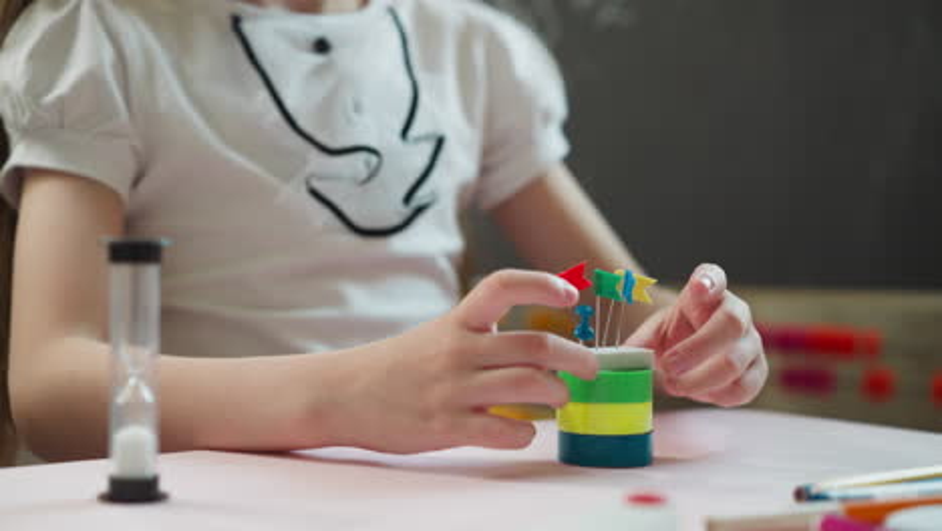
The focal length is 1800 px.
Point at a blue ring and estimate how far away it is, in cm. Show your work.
Pixel: (606, 449)
Opposite edges: (560, 449), (653, 451)
Size in pixels = √((653 - 560)² + (451 - 449)²) = 93 px
True size ≈ 4.2 cm
Distance = focal length × true size / size in pixels = 1800 × 4.2 / 93 = 81.3 cm
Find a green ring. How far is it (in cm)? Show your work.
Pixel: (612, 387)
Opposite edges: (568, 387), (653, 385)
Size in pixels = √((653 - 568)² + (387 - 385)²) = 85 px
True size ≈ 3.8 cm
Distance = focal length × true size / size in pixels = 1800 × 3.8 / 85 = 80.5 cm
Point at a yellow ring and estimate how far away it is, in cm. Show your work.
Pixel: (606, 419)
Opposite edges: (556, 419), (653, 417)
Size in pixels = √((653 - 556)² + (419 - 417)²) = 97 px
True size ≈ 4.4 cm
Distance = focal length × true size / size in pixels = 1800 × 4.4 / 97 = 81.6 cm
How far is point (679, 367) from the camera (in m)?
0.883
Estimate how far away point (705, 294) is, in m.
0.873
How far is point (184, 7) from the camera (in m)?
1.060
